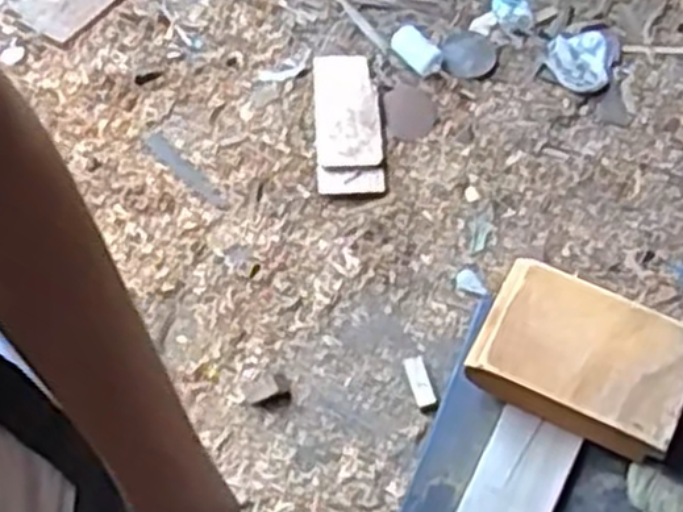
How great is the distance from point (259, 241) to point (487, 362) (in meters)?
0.94

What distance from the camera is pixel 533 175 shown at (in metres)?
1.53

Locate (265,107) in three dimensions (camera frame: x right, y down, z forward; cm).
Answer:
(-12.3, -24.4, 159.0)

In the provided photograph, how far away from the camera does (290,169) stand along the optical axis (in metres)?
1.52

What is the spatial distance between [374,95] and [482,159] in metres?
0.21

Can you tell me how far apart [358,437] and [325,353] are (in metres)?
0.12

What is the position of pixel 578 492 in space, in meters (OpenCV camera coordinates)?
(0.131, 0.128, 0.569)

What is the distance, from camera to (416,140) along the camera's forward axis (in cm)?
155.0

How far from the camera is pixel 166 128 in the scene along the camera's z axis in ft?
5.17

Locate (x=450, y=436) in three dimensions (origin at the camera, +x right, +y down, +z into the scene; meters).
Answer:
(0.063, 0.101, 0.587)

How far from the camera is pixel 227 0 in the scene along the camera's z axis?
5.604 feet

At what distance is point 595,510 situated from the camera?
0.56 meters

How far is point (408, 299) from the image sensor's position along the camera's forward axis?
144.2cm

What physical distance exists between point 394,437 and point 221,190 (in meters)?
0.45

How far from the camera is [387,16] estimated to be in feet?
5.49

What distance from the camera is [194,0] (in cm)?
172.7
